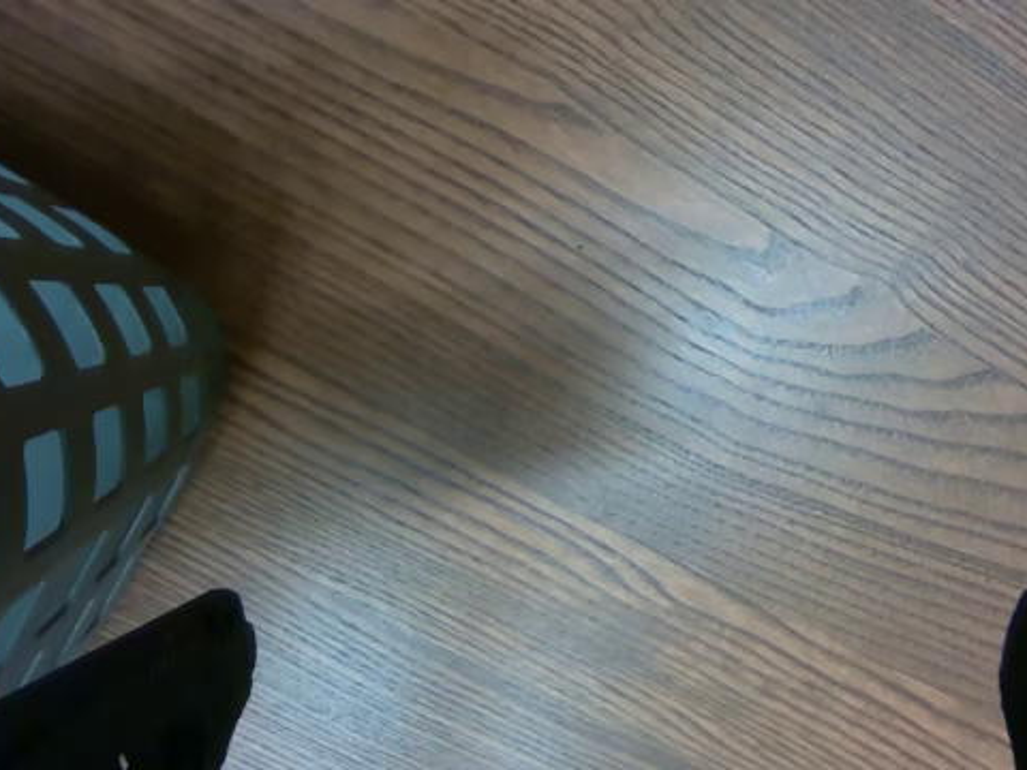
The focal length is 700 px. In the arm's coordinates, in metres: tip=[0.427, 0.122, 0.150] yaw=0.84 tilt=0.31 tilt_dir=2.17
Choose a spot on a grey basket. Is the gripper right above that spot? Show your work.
Grey basket: pixel (63, 343)
Spot straight below the gripper: (554, 412)
Gap right in the image ≈ -0.097 m
Gap up in the image ≈ 0.034 m
Image right, in the arm's axes = (cos(yaw), sin(yaw)) = (cos(0.84), sin(0.84)) = (0.667, 0.745)
Image up, in the arm's axes = (-sin(yaw), cos(yaw)) = (-0.745, 0.667)
Move = gap right * image right + gap up * image up = -0.097 * (0.667, 0.745) + 0.034 * (-0.745, 0.667) = (-0.090, -0.050) m
Target = tip + move = (0.427, 0.122) + (-0.090, -0.050) = (0.337, 0.072) m
Distance to move = sqrt((-0.090)^2 + (-0.050)^2) = 0.103 m
Lined up (within 0.02 m)? 0.103 >= 0.02, so no
